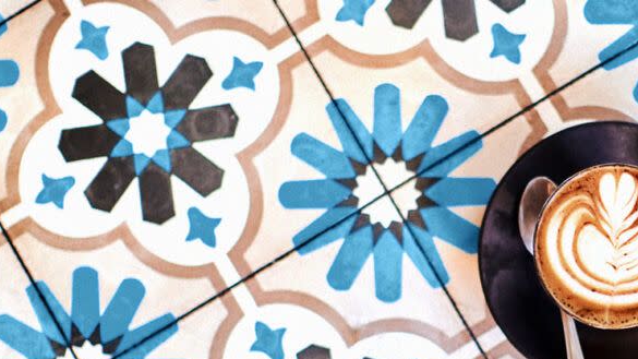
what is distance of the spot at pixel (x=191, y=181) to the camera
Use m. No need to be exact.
Seen from the camera, the spot at pixel (x=191, y=181) lies at a depth of 0.79 m.
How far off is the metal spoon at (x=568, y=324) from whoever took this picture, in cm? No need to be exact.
In camera coordinates, the metal spoon at (x=568, y=324) has a depth of 70 cm.
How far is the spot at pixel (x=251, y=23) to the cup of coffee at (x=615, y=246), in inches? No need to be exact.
Measured point to point, the spot at pixel (x=251, y=23) and the cup of coffee at (x=615, y=246) are 10 in apart.
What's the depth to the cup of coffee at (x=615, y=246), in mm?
From the viewpoint of this photo, the cup of coffee at (x=615, y=246) is 708 mm away.
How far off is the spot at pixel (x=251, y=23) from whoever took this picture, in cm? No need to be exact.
Measured from the camera, the spot at pixel (x=251, y=23) is 79 cm away.
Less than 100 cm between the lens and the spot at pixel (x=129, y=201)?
yes
